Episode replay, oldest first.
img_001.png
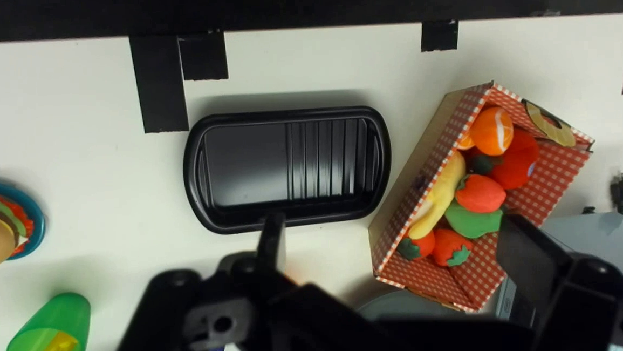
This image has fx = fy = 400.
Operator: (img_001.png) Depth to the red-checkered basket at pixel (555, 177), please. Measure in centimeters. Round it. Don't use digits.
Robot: fifty-one centimetres
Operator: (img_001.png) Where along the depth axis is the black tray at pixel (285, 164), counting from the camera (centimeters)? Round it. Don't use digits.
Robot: fifty-one centimetres
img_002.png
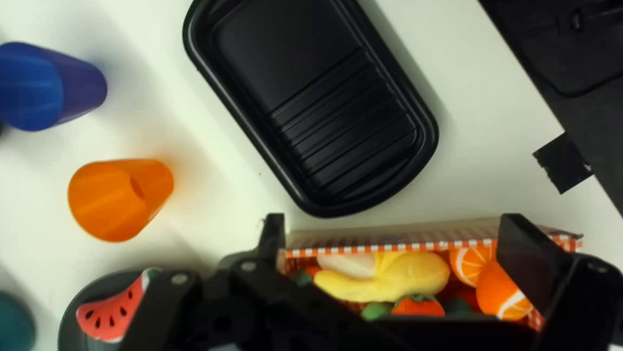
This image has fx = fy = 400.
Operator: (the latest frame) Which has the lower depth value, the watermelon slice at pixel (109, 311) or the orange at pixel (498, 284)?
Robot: the orange
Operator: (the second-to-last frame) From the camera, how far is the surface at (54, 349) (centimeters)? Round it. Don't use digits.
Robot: forty-six centimetres
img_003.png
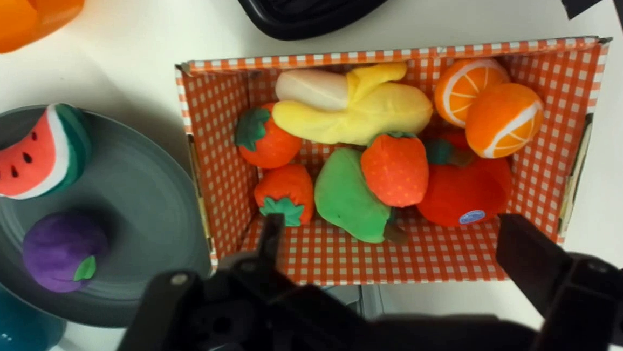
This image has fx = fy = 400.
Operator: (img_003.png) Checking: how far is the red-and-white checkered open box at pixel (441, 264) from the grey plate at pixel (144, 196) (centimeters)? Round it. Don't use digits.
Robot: twenty-nine centimetres
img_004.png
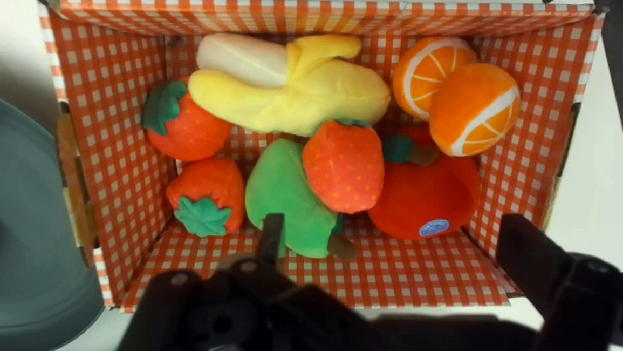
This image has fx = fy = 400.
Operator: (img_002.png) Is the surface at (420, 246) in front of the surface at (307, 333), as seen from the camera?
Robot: no
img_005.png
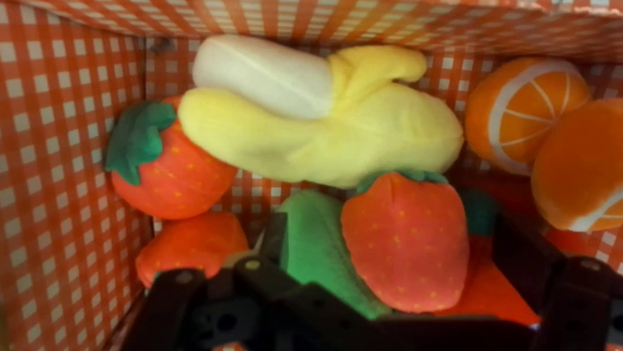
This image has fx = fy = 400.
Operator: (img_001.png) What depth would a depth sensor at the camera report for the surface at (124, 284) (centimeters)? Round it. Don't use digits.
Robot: fifty-three centimetres
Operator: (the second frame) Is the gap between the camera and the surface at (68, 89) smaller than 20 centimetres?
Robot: no
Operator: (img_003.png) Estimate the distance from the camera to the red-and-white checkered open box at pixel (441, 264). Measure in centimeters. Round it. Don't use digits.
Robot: thirty-two centimetres
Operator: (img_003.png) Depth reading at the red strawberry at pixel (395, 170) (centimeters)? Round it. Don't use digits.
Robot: twenty-eight centimetres
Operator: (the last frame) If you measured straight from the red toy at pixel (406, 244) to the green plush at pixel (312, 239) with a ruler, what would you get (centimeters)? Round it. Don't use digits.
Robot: five centimetres
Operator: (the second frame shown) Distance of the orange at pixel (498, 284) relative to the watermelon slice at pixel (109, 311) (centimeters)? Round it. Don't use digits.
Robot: thirty-nine centimetres
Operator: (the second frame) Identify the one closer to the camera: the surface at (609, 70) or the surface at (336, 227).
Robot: the surface at (336, 227)
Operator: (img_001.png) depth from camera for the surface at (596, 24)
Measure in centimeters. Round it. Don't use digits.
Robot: fifty-three centimetres
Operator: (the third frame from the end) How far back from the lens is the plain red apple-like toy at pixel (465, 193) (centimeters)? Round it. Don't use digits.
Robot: thirty centimetres
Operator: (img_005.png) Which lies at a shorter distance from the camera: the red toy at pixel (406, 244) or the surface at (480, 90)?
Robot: the red toy at pixel (406, 244)
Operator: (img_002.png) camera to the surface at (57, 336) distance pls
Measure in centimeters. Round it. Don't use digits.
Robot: fifty-one centimetres
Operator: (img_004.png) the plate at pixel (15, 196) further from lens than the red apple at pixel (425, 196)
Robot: yes
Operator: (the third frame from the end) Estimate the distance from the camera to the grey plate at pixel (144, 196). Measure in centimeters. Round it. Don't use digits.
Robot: forty centimetres
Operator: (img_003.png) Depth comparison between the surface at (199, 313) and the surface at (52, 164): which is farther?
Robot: the surface at (52, 164)
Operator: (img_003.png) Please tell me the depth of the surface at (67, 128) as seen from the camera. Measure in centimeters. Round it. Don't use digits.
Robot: thirty-one centimetres
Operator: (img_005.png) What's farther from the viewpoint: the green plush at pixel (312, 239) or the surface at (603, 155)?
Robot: the green plush at pixel (312, 239)
